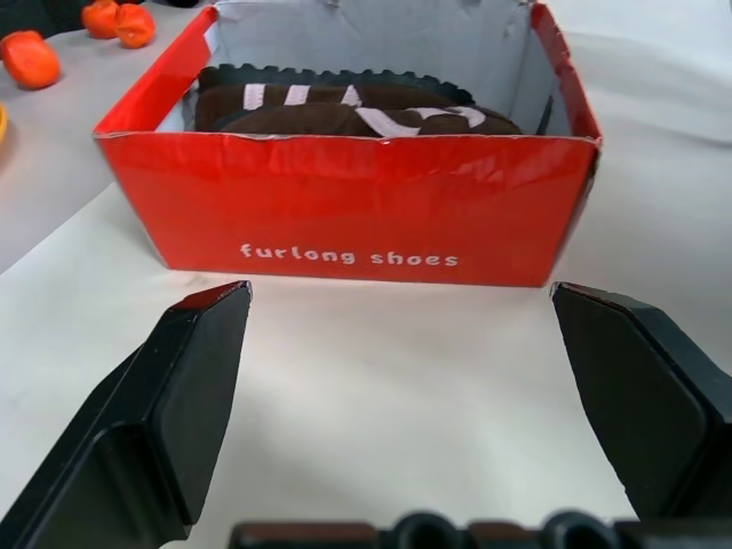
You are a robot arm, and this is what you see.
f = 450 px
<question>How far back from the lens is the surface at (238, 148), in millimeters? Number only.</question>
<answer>165</answer>
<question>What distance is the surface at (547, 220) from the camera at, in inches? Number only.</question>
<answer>7.1</answer>
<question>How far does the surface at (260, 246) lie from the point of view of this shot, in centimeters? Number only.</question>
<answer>20.4</answer>
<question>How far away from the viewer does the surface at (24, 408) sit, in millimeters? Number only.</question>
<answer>182</answer>
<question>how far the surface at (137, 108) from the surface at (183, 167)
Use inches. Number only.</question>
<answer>1.9</answer>
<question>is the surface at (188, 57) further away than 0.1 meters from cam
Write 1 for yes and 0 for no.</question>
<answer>1</answer>
